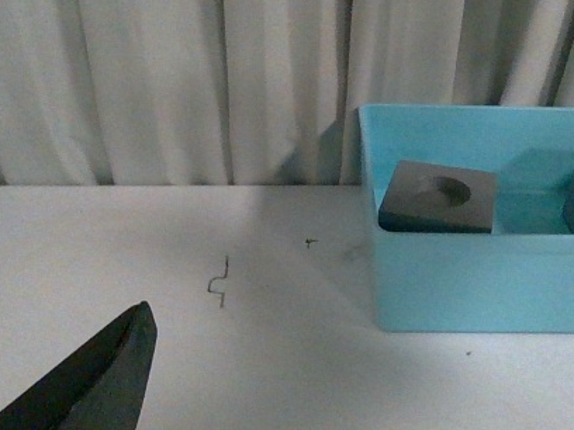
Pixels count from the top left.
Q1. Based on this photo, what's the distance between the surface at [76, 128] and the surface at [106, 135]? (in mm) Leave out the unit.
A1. 36

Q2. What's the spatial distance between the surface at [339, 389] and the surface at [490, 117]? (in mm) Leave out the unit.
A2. 323

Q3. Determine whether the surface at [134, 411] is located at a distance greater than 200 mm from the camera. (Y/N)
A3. N

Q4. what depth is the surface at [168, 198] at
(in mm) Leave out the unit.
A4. 623

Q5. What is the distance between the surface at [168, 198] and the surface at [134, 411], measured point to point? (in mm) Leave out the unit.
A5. 541

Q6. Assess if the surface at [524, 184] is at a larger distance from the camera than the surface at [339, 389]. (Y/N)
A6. Y

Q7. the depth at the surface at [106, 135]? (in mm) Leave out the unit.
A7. 602

